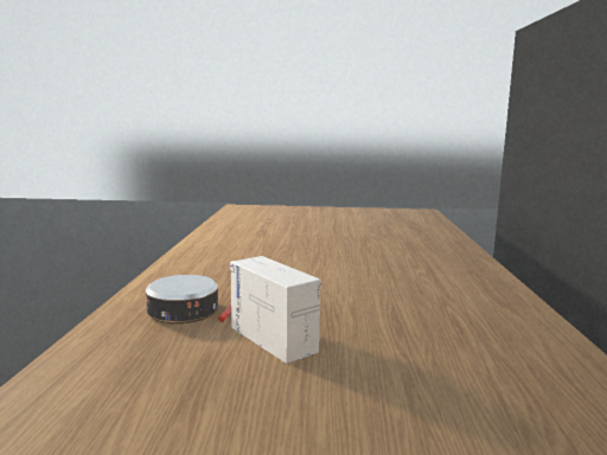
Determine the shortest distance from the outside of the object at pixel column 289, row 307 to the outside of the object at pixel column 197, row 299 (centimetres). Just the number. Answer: 4.0
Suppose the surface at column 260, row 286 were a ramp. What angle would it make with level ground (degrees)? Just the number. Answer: 90
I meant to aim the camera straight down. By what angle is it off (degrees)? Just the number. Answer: 78
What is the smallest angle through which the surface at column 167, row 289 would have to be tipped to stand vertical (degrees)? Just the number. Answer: 89
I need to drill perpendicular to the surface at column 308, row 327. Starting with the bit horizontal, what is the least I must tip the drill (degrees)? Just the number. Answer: 0
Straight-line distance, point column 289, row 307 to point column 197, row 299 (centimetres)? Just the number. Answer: 14.7
